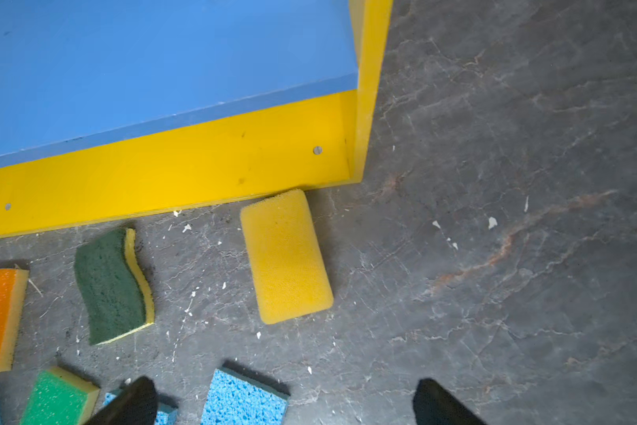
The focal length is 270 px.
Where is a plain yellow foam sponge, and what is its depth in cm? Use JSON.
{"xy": [293, 291], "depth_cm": 24.7}
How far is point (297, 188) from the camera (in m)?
0.285
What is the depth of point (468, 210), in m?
0.254
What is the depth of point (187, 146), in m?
0.320
